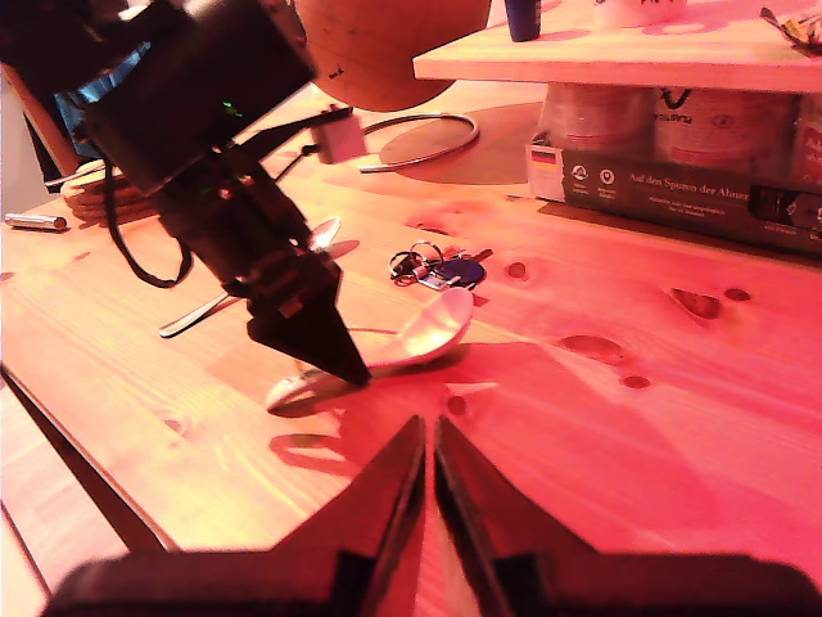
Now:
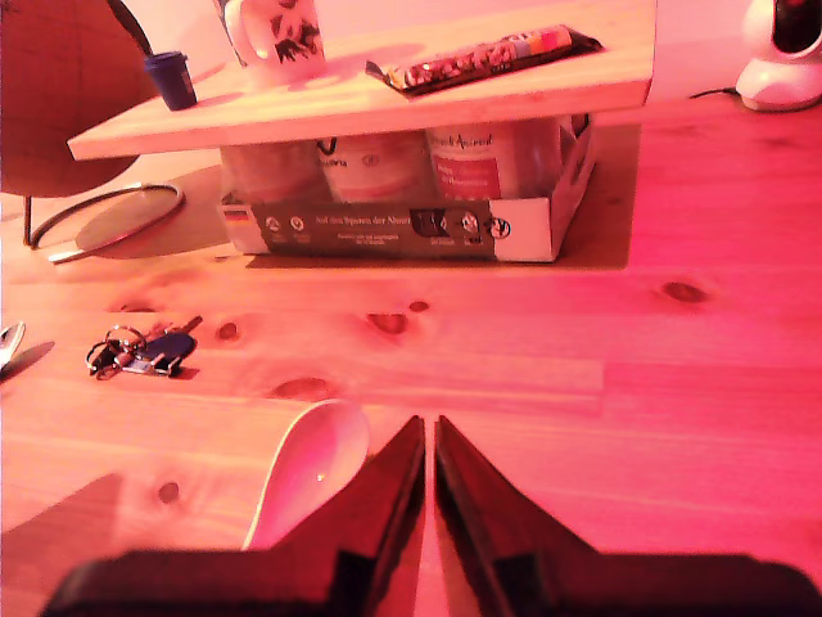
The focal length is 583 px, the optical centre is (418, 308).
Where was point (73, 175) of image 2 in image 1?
[398, 92]
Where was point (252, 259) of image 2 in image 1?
[544, 204]
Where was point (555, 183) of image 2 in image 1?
out of view
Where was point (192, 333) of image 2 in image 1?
[482, 263]
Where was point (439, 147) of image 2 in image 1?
[818, 119]
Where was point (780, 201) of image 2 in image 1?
out of view
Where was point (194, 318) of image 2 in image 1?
[485, 249]
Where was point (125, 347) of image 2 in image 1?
[422, 262]
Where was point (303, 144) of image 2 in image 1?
[649, 92]
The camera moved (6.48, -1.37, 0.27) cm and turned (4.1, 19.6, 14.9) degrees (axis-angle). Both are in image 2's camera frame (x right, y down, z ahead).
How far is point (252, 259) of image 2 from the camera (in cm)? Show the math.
In image 1: (544, 204)
Lens distortion: small
Without the rotation = (544, 204) rotated by (-4.1, -19.6, -14.9) degrees = (319, 245)
Parallax in x = 319 - 252 = 67 px
Pixels from centre = 319 - 418 = -99 px
Depth = (focal length * move right - pixels from centre * move ahead) / parallax = (583 * 6.48 - (-99) * 0.27) / 67 = (3777.84 - (-26.73)) / 67 = 3804.57 / 67 = 56.8 cm
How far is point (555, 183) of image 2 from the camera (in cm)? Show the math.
In image 1: out of view, so can't triangulate
Depth by eye ~ 44.4 cm
